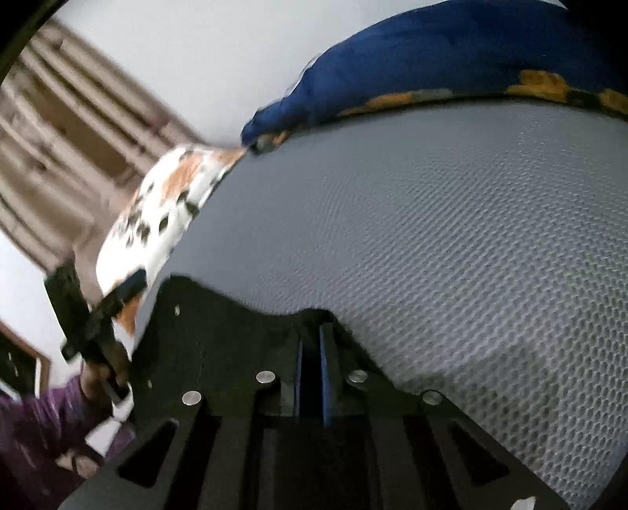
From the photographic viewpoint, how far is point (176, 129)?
816mm

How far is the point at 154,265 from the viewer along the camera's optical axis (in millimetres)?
567

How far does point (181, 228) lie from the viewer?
59.3cm

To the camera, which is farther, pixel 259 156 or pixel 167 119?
pixel 167 119

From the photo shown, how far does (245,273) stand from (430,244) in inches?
7.49

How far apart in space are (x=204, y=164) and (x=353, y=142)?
520mm

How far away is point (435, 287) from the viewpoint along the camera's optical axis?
11.9 cm

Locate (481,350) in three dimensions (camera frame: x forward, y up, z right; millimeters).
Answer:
(87, -40, 79)

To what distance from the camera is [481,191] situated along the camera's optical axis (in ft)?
0.412

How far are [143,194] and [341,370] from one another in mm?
883

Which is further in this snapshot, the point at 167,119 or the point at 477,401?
the point at 167,119

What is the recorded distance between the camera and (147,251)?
1.852 feet

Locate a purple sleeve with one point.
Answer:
[35, 423]

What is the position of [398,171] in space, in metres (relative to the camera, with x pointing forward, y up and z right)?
(0.186, 0.080, 0.073)

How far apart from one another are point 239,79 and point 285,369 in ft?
2.185

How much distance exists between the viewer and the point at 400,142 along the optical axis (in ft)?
0.672

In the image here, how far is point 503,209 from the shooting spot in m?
0.110

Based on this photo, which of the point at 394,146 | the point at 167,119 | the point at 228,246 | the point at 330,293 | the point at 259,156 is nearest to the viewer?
the point at 330,293
